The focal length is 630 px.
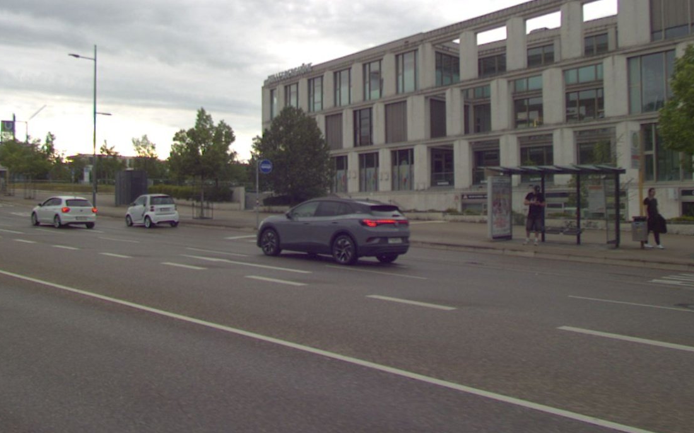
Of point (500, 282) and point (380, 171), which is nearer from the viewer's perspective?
point (500, 282)

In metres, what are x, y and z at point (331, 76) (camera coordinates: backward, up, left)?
(-59.38, 13.03, 1.50)

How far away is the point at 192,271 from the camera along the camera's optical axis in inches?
478

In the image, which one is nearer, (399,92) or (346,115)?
(399,92)

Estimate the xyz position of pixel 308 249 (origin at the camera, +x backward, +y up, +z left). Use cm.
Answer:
(-1623, -81, 101)

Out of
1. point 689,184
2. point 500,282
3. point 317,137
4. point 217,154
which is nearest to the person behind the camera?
point 500,282

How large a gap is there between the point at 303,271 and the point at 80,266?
4.56 m

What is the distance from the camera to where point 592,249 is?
62.7ft

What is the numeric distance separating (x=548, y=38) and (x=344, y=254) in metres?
41.0

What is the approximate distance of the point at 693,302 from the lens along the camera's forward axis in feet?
34.6

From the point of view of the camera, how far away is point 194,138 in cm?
3221

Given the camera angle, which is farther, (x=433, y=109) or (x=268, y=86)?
(x=268, y=86)

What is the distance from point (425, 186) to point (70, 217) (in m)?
29.8

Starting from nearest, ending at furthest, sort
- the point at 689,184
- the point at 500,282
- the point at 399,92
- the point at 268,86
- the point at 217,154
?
the point at 500,282, the point at 217,154, the point at 689,184, the point at 399,92, the point at 268,86

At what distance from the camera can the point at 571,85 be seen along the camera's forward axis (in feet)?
160

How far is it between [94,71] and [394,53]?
2483cm

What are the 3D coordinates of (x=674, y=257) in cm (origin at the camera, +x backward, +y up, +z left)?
(-1682, -100, -846)

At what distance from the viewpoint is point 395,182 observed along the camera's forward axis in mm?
53187

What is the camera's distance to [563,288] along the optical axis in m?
12.0

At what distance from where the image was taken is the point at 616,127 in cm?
3829

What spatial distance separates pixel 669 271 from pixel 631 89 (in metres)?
25.5

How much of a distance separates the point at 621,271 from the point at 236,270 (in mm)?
8965

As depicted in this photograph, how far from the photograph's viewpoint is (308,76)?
2437 inches
